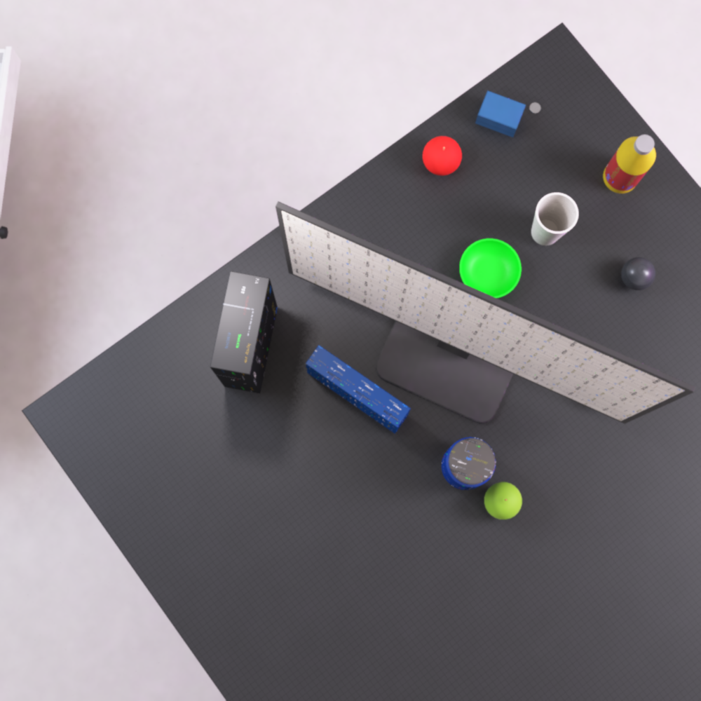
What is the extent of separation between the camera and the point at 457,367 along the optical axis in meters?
1.936

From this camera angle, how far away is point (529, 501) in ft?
6.257

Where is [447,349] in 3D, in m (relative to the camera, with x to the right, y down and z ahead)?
(0.164, -0.002, 1.928)

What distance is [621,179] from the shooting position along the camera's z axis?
1.937 meters

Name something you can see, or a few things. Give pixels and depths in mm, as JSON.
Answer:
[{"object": "bottle", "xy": [629, 164], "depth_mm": 1880}, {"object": "monitor", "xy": [466, 332], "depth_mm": 1702}]

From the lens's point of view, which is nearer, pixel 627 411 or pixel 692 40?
pixel 627 411

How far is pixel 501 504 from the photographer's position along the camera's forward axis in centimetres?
185.1

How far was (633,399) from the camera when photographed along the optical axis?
163.6 cm

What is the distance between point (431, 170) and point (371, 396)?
42.3 centimetres

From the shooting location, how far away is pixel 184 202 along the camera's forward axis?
282.8cm

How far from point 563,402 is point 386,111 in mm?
1195

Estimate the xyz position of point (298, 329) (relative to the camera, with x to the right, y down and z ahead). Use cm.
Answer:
(-8.9, -3.7, 195.6)

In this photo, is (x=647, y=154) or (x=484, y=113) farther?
(x=484, y=113)

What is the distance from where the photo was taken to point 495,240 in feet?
6.415

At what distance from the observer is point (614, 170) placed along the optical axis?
1935 mm

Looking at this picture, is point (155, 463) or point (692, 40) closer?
point (155, 463)

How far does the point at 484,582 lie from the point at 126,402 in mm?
672

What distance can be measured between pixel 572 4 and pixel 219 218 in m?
1.062
